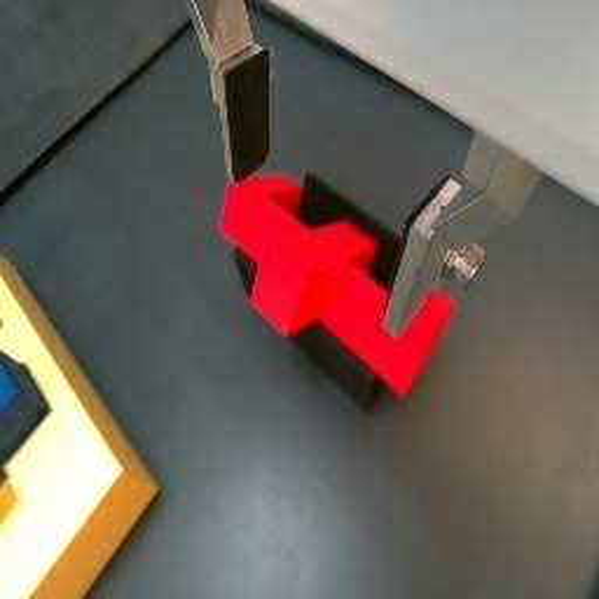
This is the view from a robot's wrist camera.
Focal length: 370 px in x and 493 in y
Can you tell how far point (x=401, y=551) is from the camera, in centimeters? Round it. Around 23cm
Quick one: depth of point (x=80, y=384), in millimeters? Around 263mm
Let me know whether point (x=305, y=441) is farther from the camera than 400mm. No
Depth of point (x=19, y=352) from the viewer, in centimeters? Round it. Around 25cm
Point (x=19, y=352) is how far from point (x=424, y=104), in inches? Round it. Around 15in
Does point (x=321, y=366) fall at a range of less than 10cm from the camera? No
